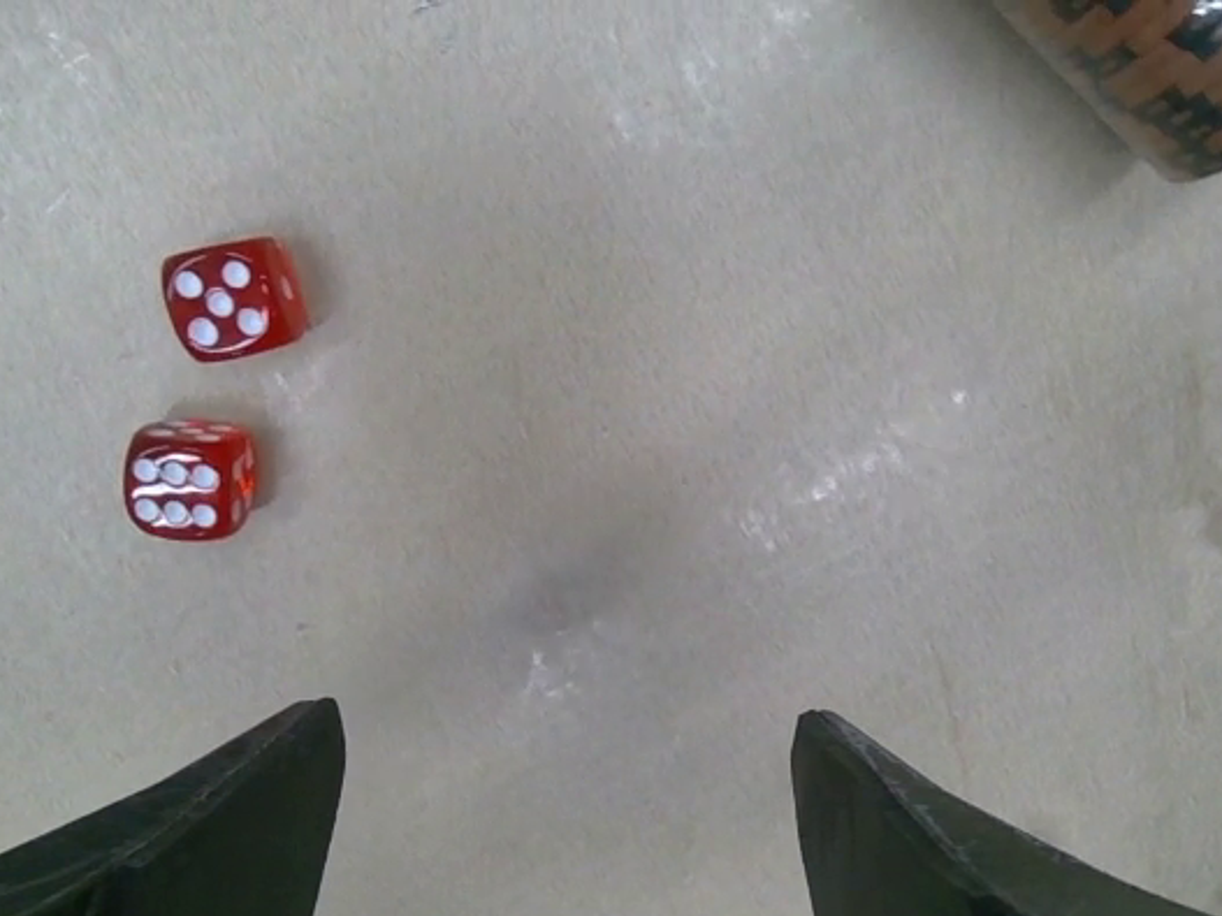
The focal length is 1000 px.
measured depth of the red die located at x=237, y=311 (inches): 6.2
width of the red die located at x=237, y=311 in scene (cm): 2.0
